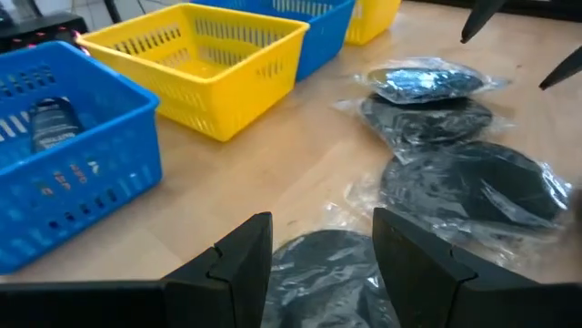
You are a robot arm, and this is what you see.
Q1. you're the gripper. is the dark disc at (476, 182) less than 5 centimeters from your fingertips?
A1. No.

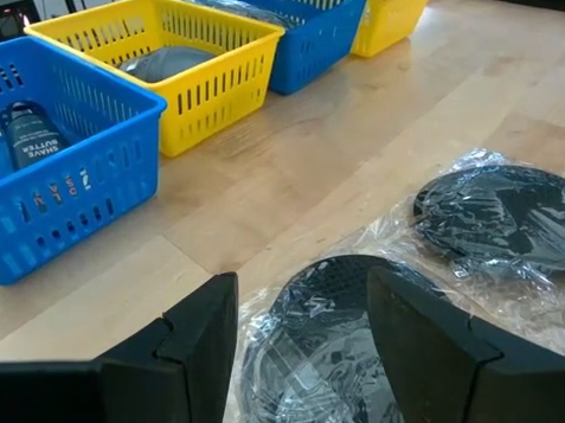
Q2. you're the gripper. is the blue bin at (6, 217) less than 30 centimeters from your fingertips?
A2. Yes.

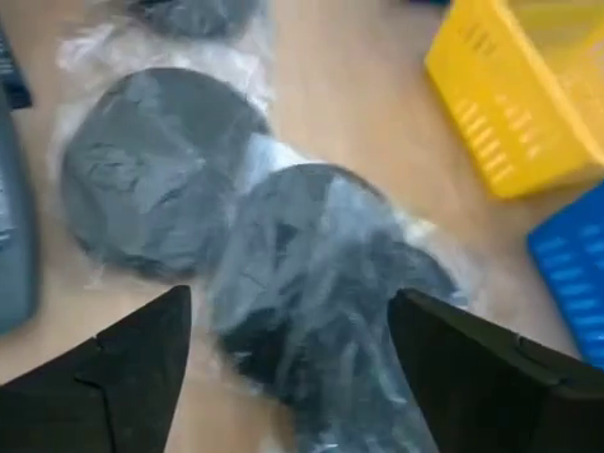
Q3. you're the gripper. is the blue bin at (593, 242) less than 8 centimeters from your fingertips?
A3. No.

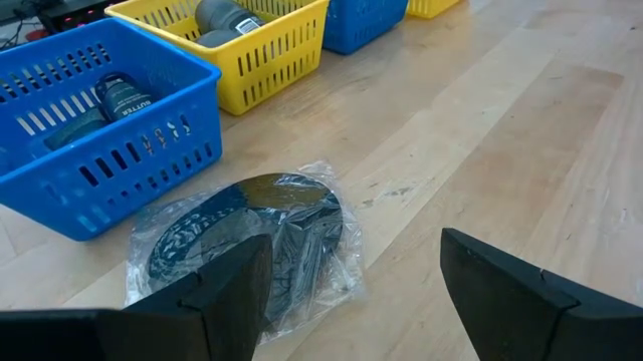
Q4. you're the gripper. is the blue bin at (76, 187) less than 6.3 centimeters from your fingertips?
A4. No.

